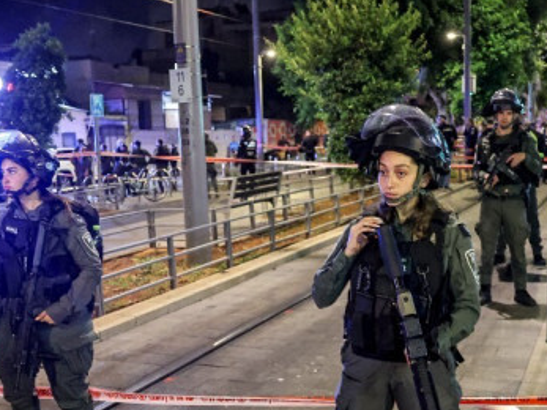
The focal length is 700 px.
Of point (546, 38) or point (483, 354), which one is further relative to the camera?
point (546, 38)

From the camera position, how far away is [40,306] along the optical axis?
12.9 feet

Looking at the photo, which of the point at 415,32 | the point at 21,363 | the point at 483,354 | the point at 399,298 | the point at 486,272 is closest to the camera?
the point at 399,298

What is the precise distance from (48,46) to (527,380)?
1806cm

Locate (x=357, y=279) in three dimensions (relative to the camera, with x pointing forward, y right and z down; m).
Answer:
(2.81, 0.34, 0.31)

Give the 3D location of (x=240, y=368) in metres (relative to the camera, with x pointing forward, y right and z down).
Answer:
(5.97, -0.28, 1.39)

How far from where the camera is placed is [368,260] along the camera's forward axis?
2.81m

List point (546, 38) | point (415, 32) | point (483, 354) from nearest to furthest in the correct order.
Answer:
point (483, 354) → point (415, 32) → point (546, 38)

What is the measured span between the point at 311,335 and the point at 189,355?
3.95 feet

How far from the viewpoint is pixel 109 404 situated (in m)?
5.25

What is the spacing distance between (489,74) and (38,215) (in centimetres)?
2743

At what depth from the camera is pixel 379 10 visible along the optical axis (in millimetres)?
14988

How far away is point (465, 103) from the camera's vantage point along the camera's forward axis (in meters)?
22.3

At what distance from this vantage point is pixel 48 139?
21017 millimetres

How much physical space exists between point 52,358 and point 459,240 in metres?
2.40

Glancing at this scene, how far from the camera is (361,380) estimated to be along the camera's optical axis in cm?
279

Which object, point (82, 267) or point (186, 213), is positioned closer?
point (82, 267)

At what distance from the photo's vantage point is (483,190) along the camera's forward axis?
7.19 meters

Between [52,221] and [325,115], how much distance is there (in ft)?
41.0

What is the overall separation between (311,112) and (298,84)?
3.19 m

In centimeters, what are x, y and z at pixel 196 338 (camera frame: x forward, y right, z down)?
(694, -75, 131)

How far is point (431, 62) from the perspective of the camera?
92.0 feet

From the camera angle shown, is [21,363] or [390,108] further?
[21,363]
